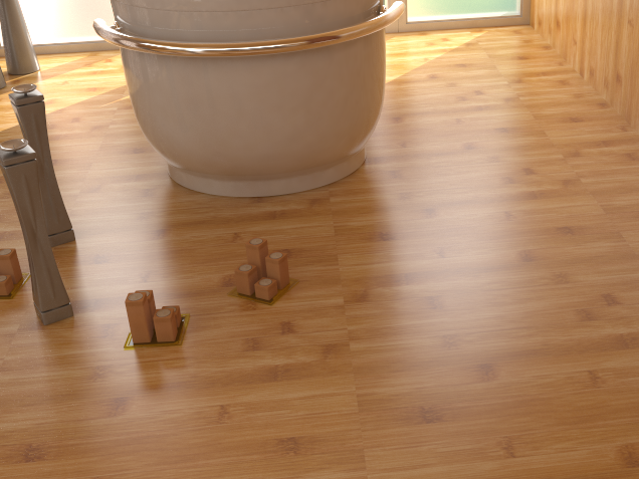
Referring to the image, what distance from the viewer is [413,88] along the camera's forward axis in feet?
12.5

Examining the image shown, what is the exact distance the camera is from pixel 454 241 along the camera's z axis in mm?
2587

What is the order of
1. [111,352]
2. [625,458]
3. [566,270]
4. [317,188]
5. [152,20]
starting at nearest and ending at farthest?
[625,458]
[111,352]
[566,270]
[152,20]
[317,188]

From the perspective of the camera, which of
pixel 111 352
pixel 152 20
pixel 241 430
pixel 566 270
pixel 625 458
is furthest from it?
pixel 152 20

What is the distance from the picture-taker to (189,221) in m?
2.82

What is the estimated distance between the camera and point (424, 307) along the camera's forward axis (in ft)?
7.49

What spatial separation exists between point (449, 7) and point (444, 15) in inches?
1.9

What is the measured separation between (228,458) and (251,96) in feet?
3.85

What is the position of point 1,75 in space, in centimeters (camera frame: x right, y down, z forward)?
(-143, -74, 413)

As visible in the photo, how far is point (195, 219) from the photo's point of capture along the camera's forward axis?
2.83 m

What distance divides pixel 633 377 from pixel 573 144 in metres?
1.39

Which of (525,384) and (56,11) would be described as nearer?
(525,384)

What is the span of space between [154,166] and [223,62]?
2.51 feet

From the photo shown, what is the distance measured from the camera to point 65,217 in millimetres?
2711

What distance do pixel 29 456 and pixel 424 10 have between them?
3396 millimetres

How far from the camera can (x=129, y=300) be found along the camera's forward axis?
2178mm

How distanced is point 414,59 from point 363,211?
5.30 feet

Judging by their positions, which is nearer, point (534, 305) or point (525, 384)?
point (525, 384)

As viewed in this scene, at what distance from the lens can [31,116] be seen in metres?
2.55

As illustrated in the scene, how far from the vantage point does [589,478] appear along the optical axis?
170 cm

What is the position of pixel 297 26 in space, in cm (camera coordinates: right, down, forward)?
(-6, -61, 255)

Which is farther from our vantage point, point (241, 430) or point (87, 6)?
point (87, 6)

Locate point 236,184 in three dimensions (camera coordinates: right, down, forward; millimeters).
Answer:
(-268, -180, 2927)
